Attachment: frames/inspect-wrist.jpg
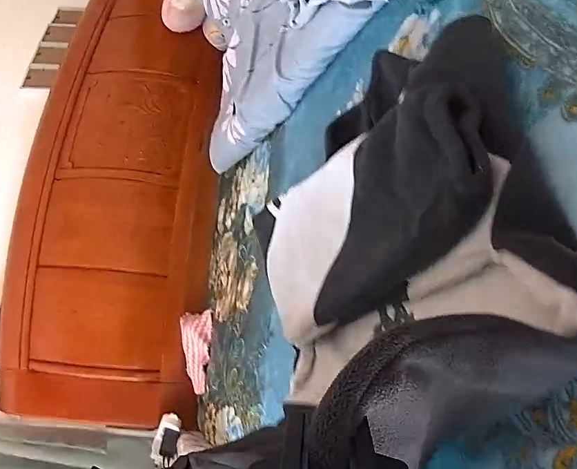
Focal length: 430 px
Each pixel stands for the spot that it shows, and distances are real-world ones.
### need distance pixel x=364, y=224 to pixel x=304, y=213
roughly 11.7 centimetres

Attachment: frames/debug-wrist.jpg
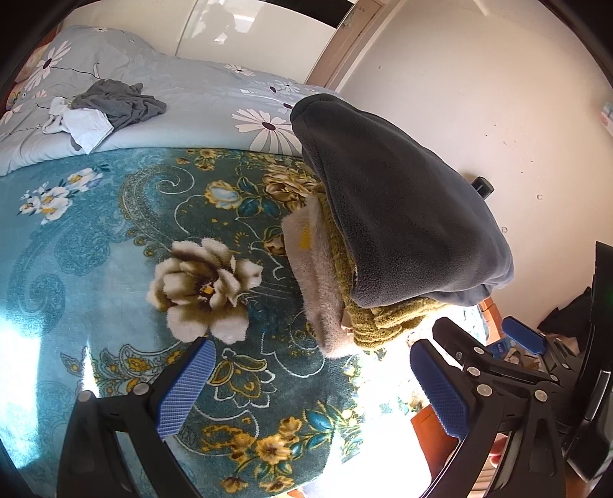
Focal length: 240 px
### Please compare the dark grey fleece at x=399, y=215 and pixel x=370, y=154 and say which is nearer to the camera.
The dark grey fleece at x=399, y=215.

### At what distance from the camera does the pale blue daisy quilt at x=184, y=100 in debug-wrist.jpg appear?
I'd say 48.4 centimetres.

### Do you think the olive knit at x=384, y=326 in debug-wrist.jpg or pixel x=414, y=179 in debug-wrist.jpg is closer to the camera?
pixel x=414, y=179 in debug-wrist.jpg

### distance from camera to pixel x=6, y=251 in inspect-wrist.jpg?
Roughly 116.9 centimetres.

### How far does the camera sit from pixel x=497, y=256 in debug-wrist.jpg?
19.1 centimetres or so.

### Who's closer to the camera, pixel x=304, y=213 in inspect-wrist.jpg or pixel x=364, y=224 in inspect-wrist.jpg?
Looks like pixel x=364, y=224 in inspect-wrist.jpg.

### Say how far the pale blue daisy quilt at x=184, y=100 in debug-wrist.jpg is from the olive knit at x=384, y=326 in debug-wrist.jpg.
Roughly 75.5 centimetres.

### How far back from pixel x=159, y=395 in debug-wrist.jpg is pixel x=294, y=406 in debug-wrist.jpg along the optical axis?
19.5 centimetres more distance.

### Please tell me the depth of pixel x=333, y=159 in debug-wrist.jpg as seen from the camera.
About 15.3 centimetres from the camera.

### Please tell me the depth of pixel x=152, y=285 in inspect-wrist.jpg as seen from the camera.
113.9 centimetres or so.

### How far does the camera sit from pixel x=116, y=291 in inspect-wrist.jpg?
110.1 centimetres or so.

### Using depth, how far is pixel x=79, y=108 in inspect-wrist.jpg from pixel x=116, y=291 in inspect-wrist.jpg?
Roughly 61.3 centimetres.

